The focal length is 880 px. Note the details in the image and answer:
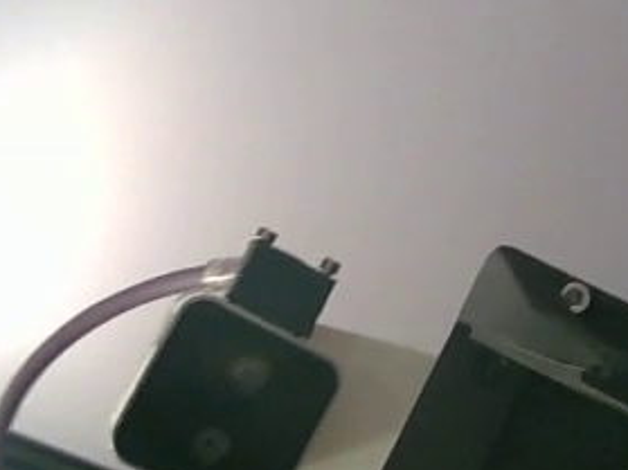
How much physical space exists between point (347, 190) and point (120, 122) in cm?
20.0

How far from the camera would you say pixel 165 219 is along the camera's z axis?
77.1 cm

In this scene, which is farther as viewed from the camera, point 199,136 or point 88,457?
point 88,457

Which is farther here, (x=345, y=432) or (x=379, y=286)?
(x=379, y=286)

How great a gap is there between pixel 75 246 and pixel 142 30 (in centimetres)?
19.8

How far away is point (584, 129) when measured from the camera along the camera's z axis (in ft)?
2.234

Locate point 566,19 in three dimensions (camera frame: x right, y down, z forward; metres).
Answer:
(0.193, -0.165, 0.666)

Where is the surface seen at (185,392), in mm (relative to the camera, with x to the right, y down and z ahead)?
(-29, 36, 204)

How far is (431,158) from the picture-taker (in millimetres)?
711

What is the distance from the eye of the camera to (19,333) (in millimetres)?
828

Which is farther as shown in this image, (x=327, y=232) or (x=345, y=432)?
(x=327, y=232)

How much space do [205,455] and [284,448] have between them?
18 mm

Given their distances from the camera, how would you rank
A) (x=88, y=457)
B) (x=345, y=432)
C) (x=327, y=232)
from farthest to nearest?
(x=88, y=457) > (x=327, y=232) > (x=345, y=432)

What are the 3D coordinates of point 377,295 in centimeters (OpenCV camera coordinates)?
(5.5, 5.2, 74.7)

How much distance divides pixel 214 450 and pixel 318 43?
545mm

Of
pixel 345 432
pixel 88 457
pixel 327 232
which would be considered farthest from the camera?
pixel 88 457

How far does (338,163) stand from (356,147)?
2.0 centimetres

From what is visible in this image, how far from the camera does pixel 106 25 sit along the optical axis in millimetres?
744

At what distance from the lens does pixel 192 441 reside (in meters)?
0.204

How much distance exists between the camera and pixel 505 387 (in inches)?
7.75

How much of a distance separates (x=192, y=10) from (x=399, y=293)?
28.6 cm

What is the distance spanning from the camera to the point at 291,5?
2.322 ft

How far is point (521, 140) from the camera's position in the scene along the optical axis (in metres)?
0.693
